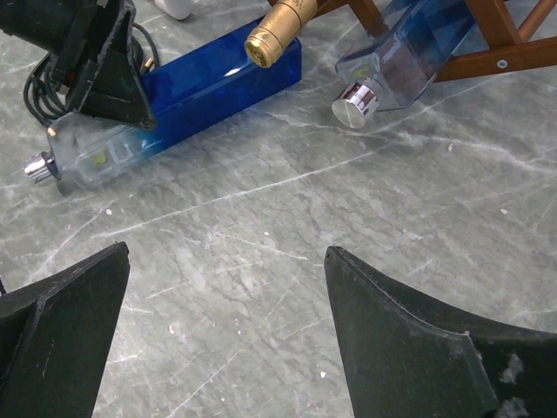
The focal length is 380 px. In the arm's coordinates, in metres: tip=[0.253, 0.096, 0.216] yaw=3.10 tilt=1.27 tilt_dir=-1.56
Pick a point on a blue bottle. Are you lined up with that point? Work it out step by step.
Blue bottle: at (211, 83)
Spot straight below the gripper: (269, 317)
Gap right in the picture ≈ -0.048 m
Gap up in the picture ≈ 0.223 m
Picture right, in the arm's axes = (cos(yaw), sin(yaw)) = (cos(3.10), sin(3.10)) = (-0.999, 0.042)
Picture up, in the arm's axes = (-sin(yaw), cos(yaw)) = (-0.042, -0.999)
Move = gap right × picture right + gap up × picture up = -0.048 × (-0.999, 0.042) + 0.223 × (-0.042, -0.999) = (0.039, -0.225) m
Goal = tip + move = (0.253, 0.096) + (0.039, -0.225) = (0.292, -0.129) m
Length of the move = √(0.039² + (-0.225)²) = 0.228 m
Lined up (within 0.02 m)? 0.228 ≥ 0.02, so no
